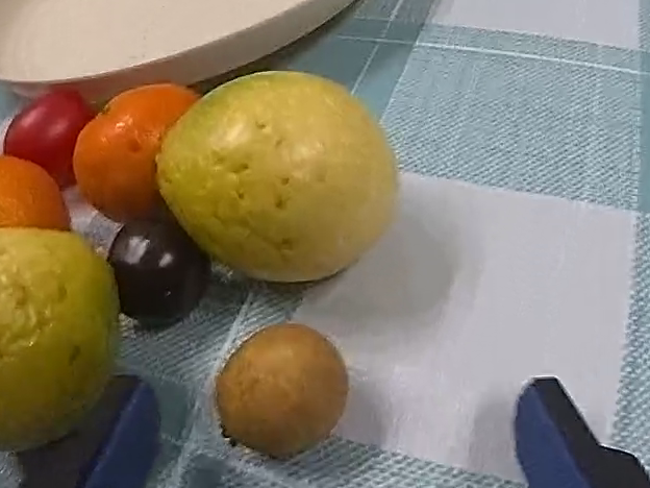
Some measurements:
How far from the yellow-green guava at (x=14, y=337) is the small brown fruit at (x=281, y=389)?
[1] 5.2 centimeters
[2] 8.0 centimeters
1

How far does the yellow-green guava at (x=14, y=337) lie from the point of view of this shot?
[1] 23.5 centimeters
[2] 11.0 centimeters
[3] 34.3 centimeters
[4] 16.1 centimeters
2

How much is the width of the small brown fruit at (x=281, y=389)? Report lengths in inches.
1.0 inches

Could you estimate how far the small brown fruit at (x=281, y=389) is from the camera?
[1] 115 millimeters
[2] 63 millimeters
1

